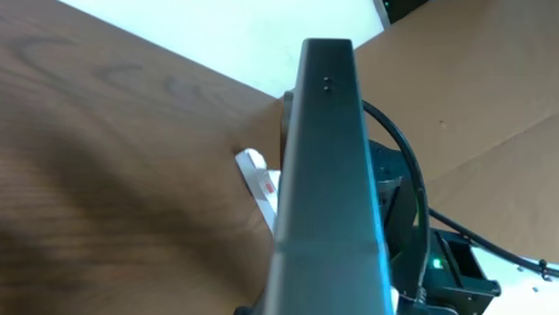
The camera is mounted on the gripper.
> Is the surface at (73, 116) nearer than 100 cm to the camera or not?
Yes.
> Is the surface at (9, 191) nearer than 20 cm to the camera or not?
No.
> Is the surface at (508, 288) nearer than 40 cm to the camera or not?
Yes.
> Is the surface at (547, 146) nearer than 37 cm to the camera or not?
No.
